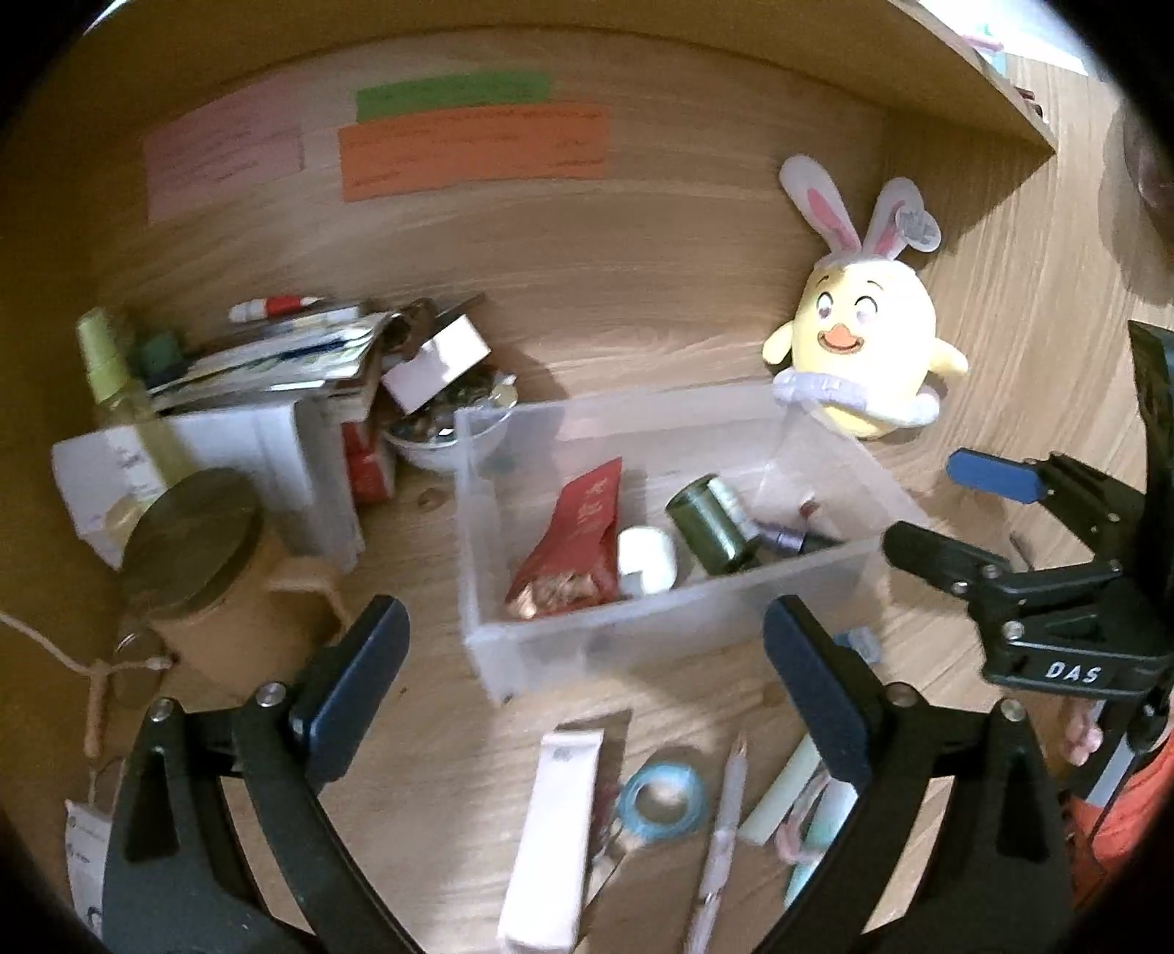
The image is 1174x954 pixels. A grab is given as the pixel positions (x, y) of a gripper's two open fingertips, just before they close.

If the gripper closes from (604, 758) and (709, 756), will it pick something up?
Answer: No

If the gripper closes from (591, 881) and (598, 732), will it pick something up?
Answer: No

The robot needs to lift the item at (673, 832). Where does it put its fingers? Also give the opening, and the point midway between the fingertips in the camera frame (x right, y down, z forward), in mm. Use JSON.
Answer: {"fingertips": [[619, 760], [701, 847]], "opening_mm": 62, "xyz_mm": [34, 154, 167]}

